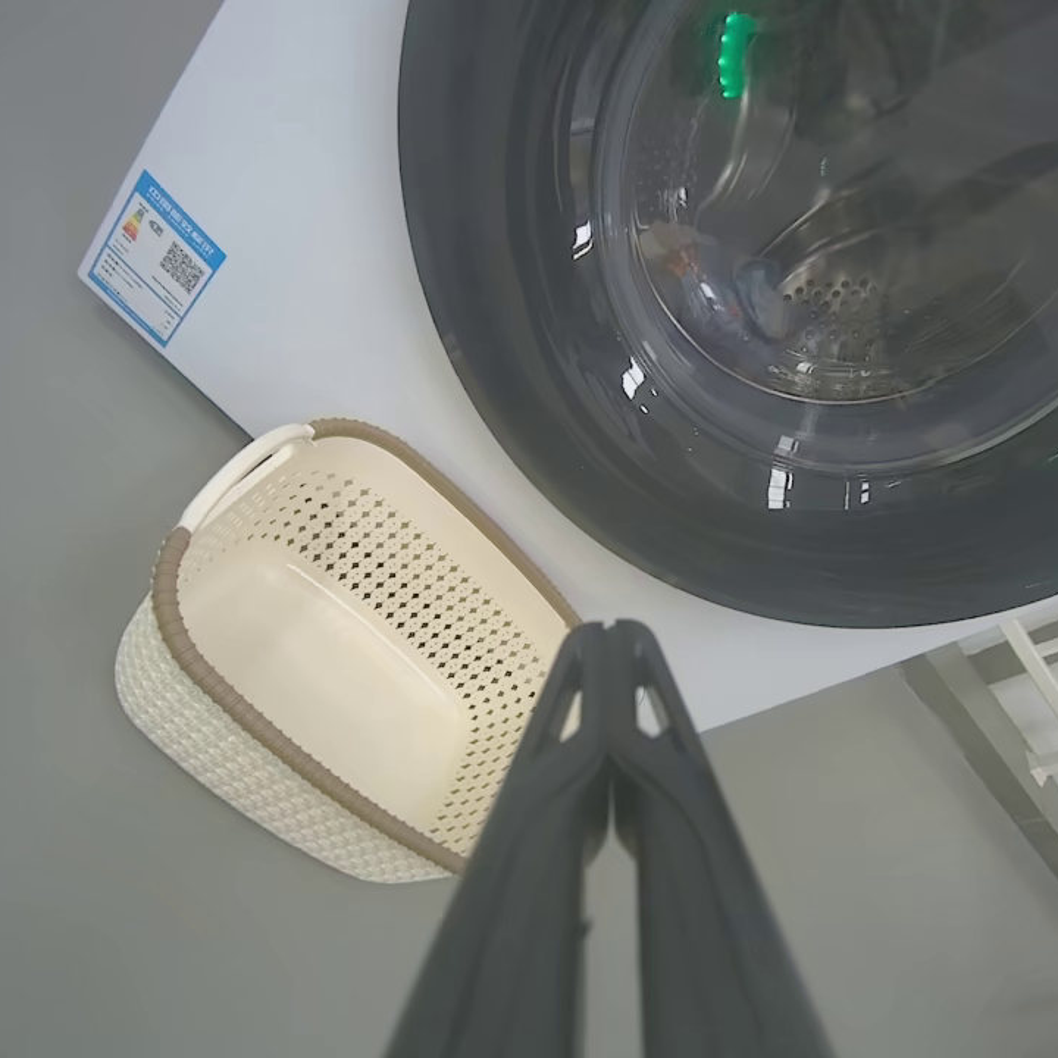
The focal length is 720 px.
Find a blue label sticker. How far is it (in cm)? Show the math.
Pixel: (156, 262)
Edge pixels: (111, 229), (202, 292)
Apparent size = sqrt((202 - 111)**2 + (292 - 229)**2) = 111 px
Actual size ~ 7.2 cm
Depth = focal length * actual size / apparent size = 720 * 7.2 / 111 = 46.7 cm
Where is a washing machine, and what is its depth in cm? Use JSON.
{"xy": [888, 310], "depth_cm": 40.5}
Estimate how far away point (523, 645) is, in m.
0.557
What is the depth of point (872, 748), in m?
1.169
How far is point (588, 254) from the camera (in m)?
0.403
